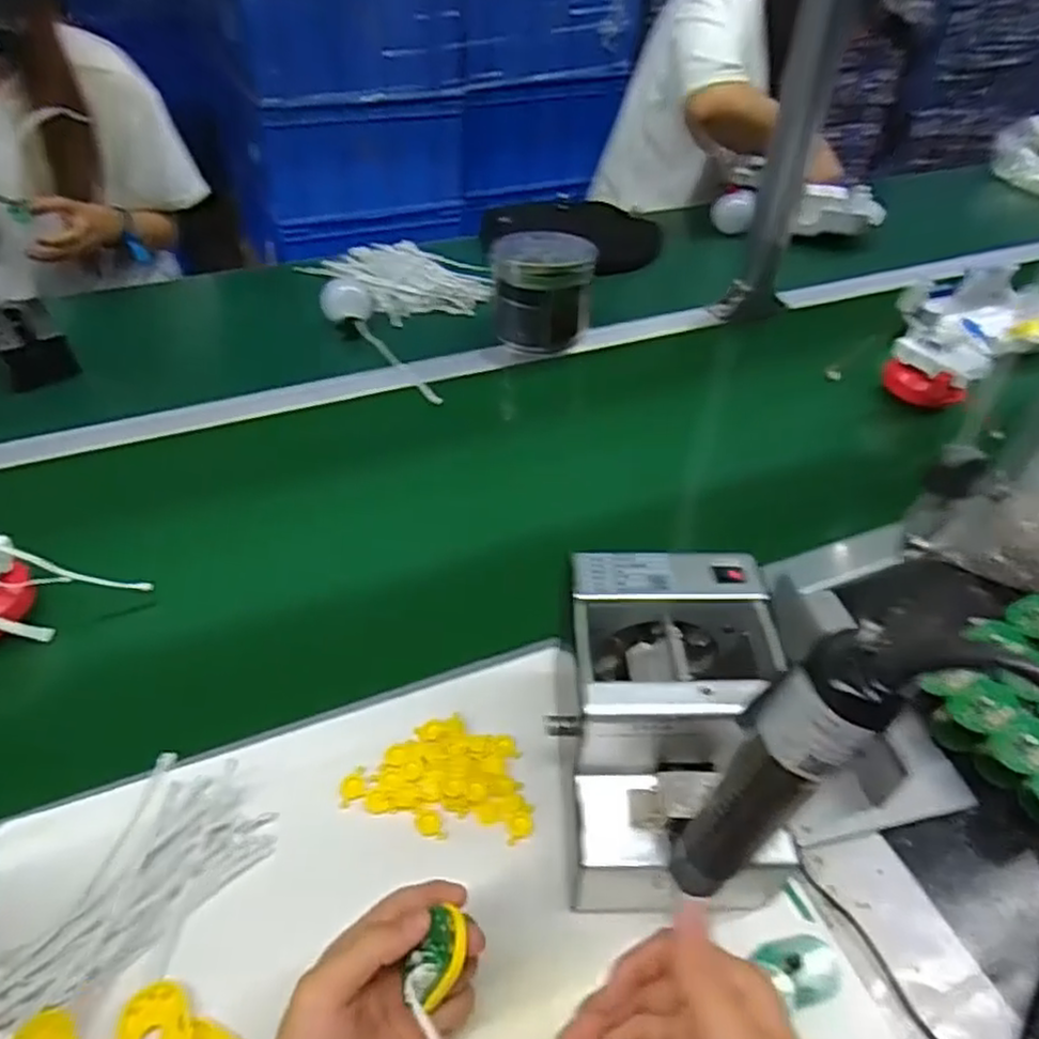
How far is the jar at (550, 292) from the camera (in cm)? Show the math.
Opposite edges: (543, 231), (543, 354)
True size: about 16.1 cm
Apparent size = 354 - 231 = 123 px
Focal length: about 740 px
Depth = focal length * true size / apparent size = 740 * 16.1 / 123 = 96.9 cm
